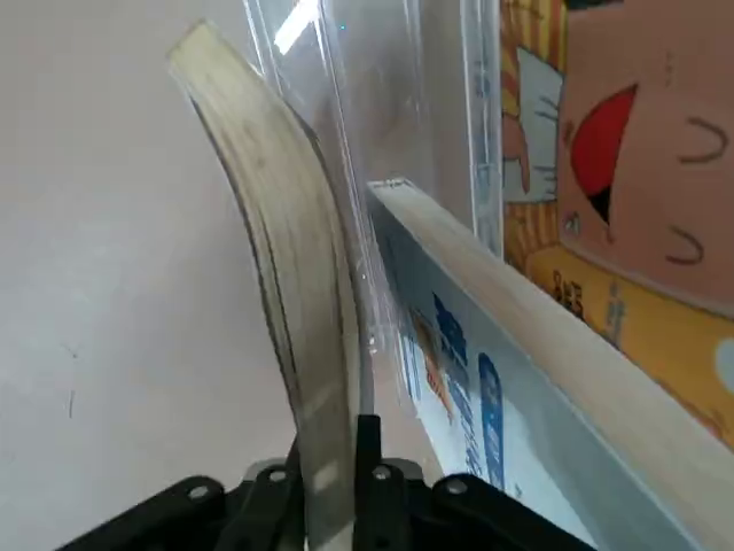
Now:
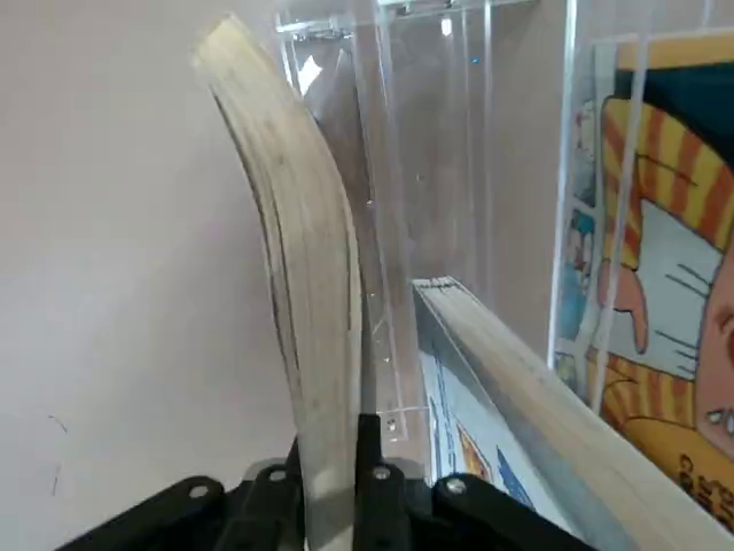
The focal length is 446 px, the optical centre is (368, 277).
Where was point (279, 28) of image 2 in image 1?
out of view
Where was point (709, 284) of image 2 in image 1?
[557, 107]
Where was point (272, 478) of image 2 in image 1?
on the gripper
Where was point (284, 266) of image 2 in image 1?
moved
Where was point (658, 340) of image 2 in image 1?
[535, 174]
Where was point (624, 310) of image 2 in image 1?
[513, 158]
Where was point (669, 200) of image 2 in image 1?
[530, 40]
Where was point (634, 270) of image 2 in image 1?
[517, 117]
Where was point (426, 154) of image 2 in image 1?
[385, 70]
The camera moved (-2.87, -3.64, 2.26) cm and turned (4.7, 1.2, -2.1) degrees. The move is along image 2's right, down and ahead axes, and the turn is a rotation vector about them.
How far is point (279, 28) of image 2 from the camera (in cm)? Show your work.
Same point in image 1: out of view, so can't triangulate
Depth by eye ≈ 26.8 cm
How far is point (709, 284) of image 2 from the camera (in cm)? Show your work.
Same point in image 1: (557, 107)
Lens distortion: small
Without the rotation = (557, 107) rotated by (-4.7, -1.2, 2.1) degrees = (546, 156)
Shift in x = 546 − 709 = -163 px
Pixels from centre = 546 − 368 = 178 px
Depth = (focal length × move right − pixels from centre × move ahead) ÷ shift = (446 × (-2.87) − 178 × 2.26) ÷ (-163) = (-1280.02 − 402.28) ÷ (-163) = -1682.3 ÷ (-163) = 10.3 cm
